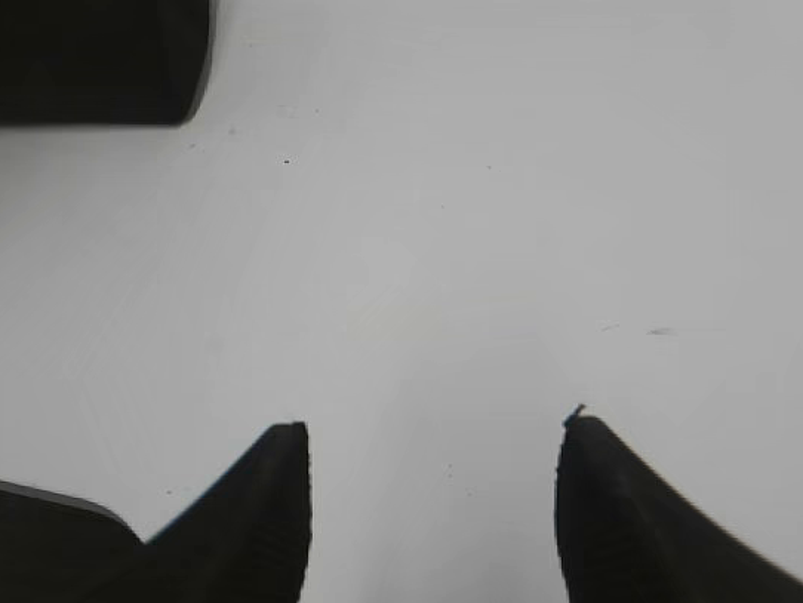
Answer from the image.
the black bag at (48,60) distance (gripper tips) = 0.385 m.
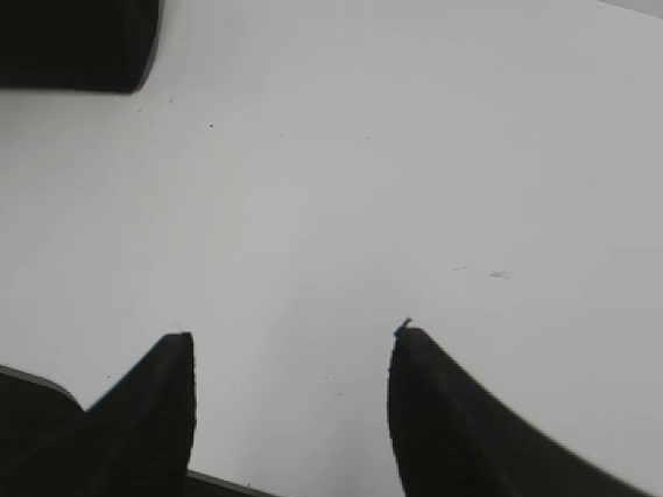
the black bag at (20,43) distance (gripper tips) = 0.388 m.
